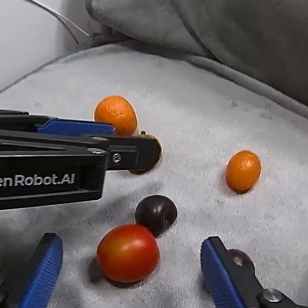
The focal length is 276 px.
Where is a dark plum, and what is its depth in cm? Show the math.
Location: (155, 213)
Endpoints: (139, 201), (172, 224)
Apparent span = √((172 − 139)² + (224 − 201)²) = 40 px
Actual span ≈ 2.4 cm
Depth = focal length × actual span ÷ apparent span = 276 × 2.4 ÷ 40 = 16.6 cm
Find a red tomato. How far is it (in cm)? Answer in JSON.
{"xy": [127, 253], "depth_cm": 13.3}
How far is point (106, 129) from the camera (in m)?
0.191
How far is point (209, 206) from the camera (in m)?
0.172
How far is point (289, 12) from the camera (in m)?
0.177
